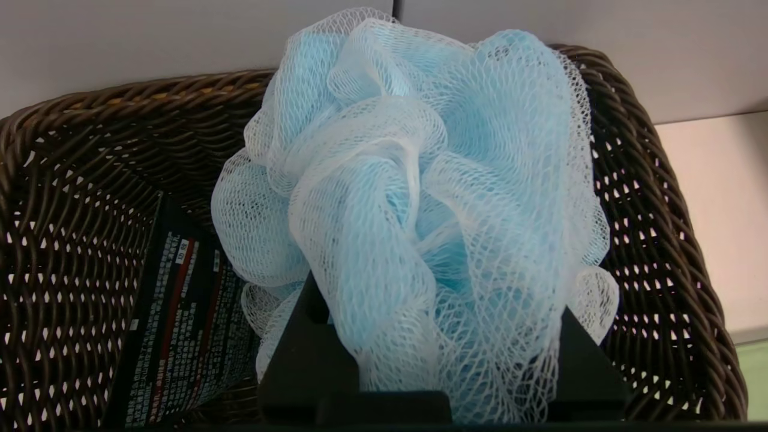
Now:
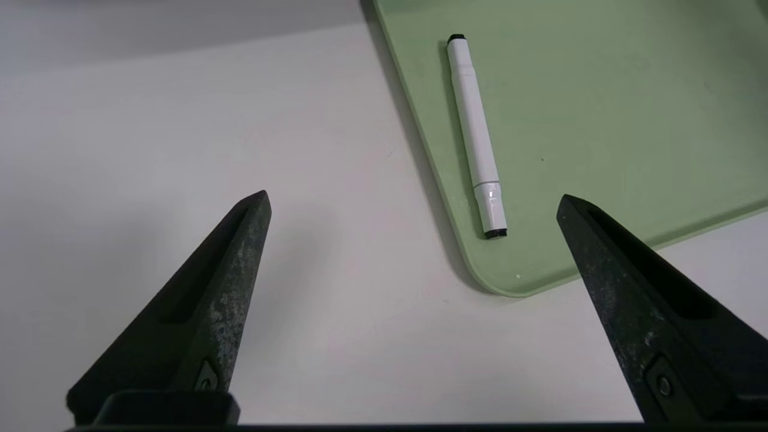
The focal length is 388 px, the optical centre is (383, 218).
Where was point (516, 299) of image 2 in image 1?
out of view
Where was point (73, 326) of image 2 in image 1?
out of view
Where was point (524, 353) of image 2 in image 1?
out of view
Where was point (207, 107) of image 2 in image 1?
out of view
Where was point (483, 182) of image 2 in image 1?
out of view
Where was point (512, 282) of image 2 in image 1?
out of view
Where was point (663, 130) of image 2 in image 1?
out of view
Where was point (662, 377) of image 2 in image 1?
on the gripper
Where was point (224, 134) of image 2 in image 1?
out of view
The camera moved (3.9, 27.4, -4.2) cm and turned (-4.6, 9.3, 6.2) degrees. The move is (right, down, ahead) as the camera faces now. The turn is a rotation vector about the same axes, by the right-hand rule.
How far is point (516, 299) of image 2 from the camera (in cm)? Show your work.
Same point in image 1: out of view, so can't triangulate
Depth by eye: about 25.7 cm
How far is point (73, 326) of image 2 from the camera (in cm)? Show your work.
Same point in image 1: out of view, so can't triangulate
Depth by eye: about 21.0 cm
